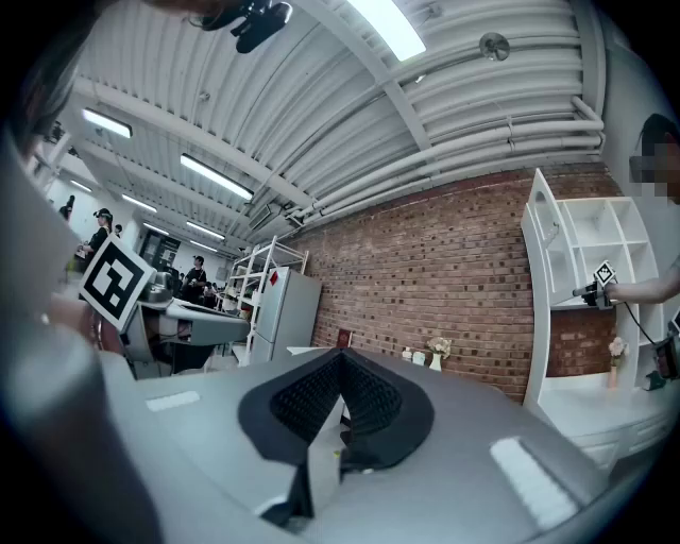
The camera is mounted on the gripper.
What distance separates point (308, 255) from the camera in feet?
8.7

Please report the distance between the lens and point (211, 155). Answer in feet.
5.8

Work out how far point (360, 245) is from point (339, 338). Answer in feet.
3.6

